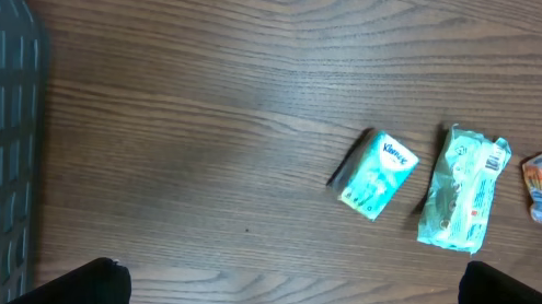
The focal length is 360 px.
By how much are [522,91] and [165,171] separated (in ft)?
1.204

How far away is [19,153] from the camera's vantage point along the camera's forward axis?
0.258m

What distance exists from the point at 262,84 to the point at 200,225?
0.475ft

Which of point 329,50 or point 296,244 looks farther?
point 296,244

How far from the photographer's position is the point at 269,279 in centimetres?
36.0

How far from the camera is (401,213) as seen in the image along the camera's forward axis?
363 millimetres

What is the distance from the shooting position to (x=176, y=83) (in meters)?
0.315

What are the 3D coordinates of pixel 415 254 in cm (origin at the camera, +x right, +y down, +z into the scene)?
(15.6, 11.0, 37.4)

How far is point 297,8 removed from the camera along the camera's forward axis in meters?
0.314

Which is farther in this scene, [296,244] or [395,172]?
[296,244]

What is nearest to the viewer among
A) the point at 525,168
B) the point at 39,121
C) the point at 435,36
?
the point at 39,121

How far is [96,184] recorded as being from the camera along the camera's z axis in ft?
1.064

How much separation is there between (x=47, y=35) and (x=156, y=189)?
0.504ft

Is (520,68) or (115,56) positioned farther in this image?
(520,68)

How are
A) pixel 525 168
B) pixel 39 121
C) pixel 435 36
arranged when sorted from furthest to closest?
pixel 525 168 → pixel 435 36 → pixel 39 121

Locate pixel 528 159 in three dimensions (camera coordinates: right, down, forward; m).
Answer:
(0.280, 0.008, 0.368)

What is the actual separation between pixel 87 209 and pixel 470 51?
15.44 inches

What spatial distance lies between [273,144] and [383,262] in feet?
0.575

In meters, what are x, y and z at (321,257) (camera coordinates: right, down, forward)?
(0.052, 0.108, 0.362)

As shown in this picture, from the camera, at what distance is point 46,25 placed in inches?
11.68

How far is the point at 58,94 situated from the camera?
307mm

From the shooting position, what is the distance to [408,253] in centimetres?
37.3

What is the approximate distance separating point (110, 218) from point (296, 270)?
0.606 feet
